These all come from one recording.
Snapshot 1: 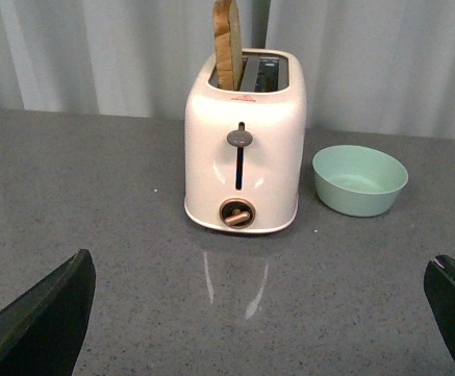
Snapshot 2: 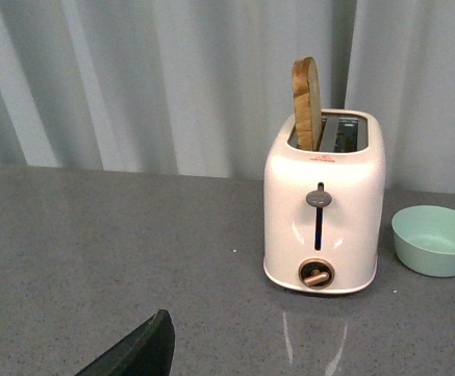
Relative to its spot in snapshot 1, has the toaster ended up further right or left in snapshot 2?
right
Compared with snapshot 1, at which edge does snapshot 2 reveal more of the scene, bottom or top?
top
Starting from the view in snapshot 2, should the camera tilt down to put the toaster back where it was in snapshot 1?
yes
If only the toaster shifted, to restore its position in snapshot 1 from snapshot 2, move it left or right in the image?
left
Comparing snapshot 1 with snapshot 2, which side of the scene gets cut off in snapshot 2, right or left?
right
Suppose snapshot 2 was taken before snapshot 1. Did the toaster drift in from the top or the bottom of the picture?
the bottom
